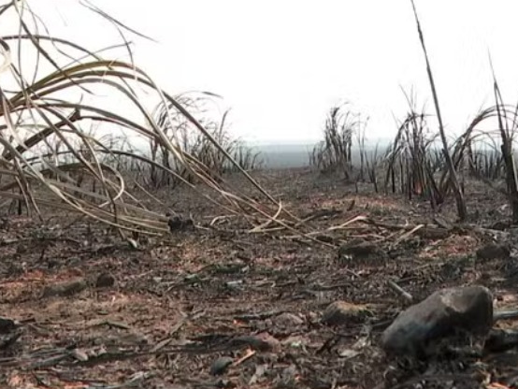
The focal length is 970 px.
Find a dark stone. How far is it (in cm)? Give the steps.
Location: (438, 319)
Opposite edges: (381, 342), (493, 297)
Apparent size = √((493 - 381)² + (342 - 297)²) = 121 px
True size ≈ 12.0 cm
Depth = focal length × true size / apparent size = 970 × 12.0 / 121 = 96.2 cm
